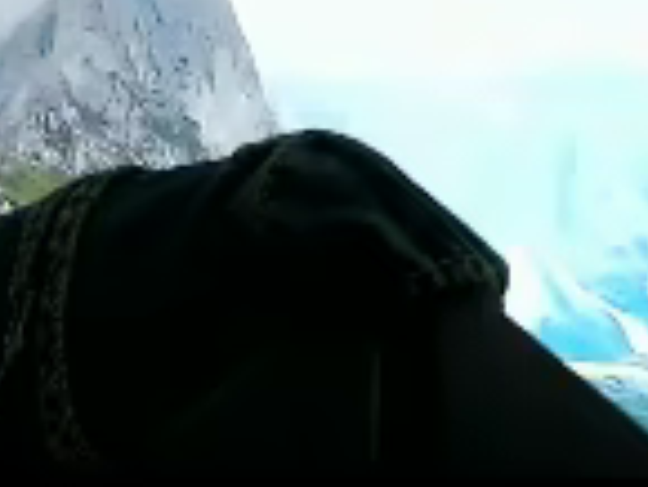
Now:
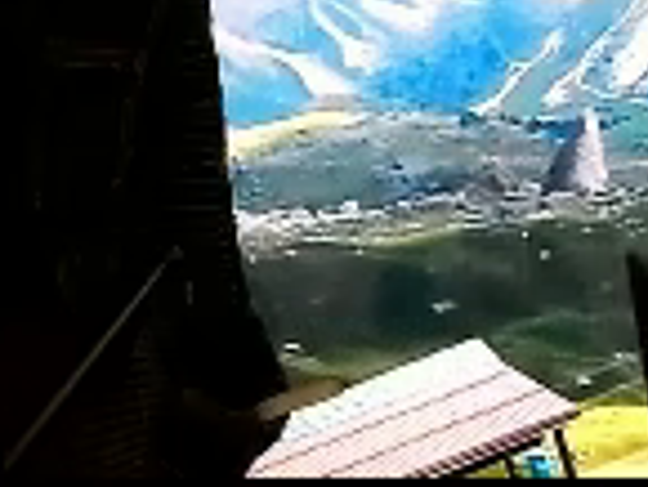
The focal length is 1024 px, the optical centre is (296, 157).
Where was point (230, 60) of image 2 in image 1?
[569, 302]
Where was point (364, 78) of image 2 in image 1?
out of view
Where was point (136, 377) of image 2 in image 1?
on the gripper
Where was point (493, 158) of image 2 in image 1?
out of view
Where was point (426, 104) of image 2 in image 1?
out of view
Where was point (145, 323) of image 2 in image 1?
on the gripper
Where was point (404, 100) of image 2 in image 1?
out of view
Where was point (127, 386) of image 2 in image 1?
on the gripper
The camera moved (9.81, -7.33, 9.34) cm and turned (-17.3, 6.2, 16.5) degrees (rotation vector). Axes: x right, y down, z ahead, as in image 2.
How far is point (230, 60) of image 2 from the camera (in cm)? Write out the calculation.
Match in image 1: (569, 302)
Lens distortion: small
Without the rotation = (569, 302) rotated by (17.3, -6.2, -16.5) degrees = (442, -73)
Parallax in x = 442 - 230 = 212 px
Pixels from centre = 442 - 296 = 146 px
Depth = (focal length * move right - pixels from centre * move ahead) / parallax = (1024 * 9.81 - 146 * 9.34) / 212 = (10045.44 - 1363.64) / 212 = 8681.8 / 212 = 41.0 cm
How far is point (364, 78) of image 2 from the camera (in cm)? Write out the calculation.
Match in image 1: out of view, so can't triangulate
Depth ≈ 41.0 cm
